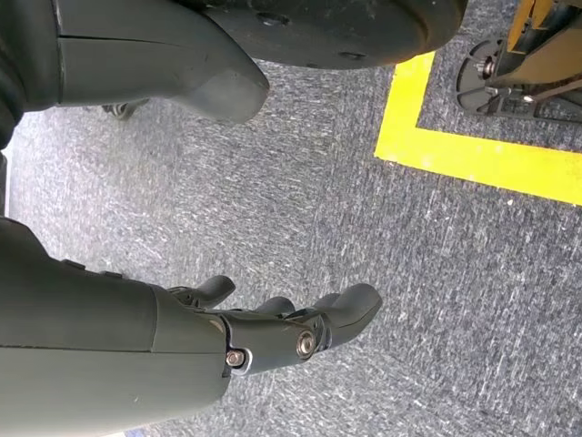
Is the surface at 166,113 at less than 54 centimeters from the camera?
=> no
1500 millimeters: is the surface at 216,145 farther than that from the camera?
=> no
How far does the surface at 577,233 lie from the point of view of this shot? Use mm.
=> about 362 millimeters
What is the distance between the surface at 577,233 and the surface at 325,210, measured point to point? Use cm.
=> about 27.3 centimeters
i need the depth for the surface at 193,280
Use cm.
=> about 73.1 centimeters
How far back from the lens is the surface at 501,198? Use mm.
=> about 403 millimeters
